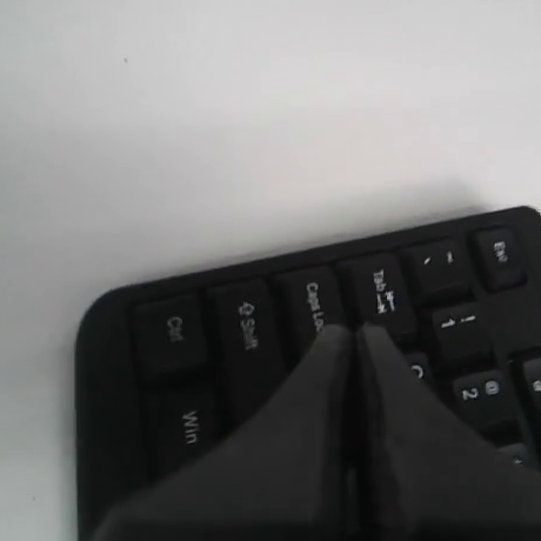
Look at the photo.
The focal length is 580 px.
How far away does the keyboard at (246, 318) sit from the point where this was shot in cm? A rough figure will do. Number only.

16

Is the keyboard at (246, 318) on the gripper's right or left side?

left

